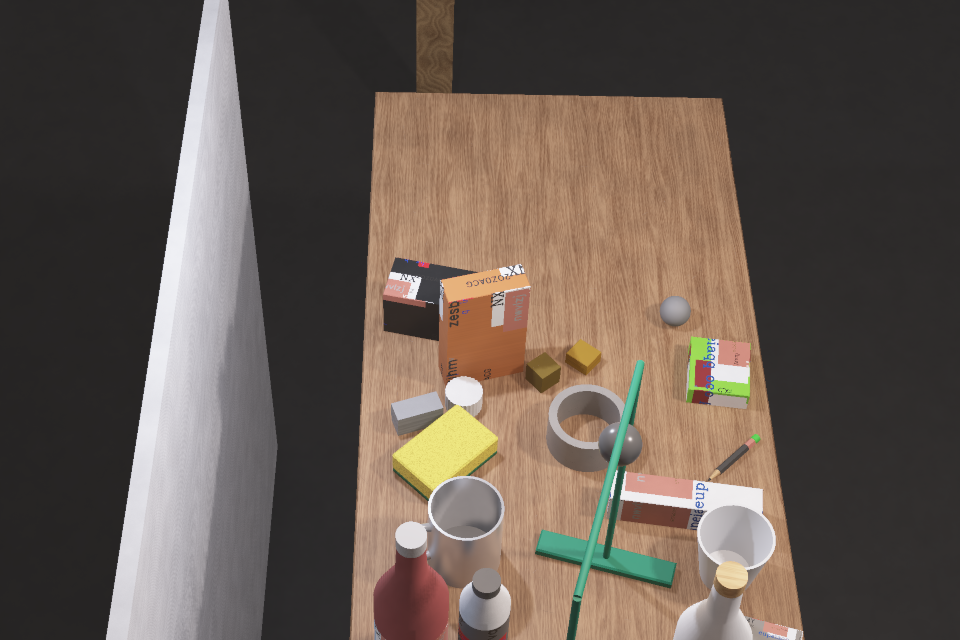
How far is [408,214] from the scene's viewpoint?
2201mm

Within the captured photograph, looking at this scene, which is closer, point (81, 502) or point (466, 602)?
point (466, 602)

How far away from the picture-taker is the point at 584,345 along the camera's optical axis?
2.040 meters

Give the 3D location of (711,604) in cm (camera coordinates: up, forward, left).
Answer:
(-27.1, 154.0, -22.1)

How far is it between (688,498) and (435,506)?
29.6 cm

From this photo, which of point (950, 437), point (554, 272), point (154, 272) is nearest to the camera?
point (554, 272)

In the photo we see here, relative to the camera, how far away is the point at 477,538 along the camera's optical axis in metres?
1.757

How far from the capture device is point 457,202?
2.218 meters

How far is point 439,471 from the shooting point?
189.6 centimetres

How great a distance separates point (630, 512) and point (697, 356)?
24.8 cm

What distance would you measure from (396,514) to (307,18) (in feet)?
7.207

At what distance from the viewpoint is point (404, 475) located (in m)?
1.915

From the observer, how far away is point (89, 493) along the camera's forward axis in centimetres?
298.3

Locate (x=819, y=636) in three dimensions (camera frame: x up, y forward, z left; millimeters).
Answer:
(-557, 2844, -598)

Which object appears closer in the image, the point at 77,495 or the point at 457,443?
the point at 457,443

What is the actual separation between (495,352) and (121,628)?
62.1 centimetres

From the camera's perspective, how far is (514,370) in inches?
79.79
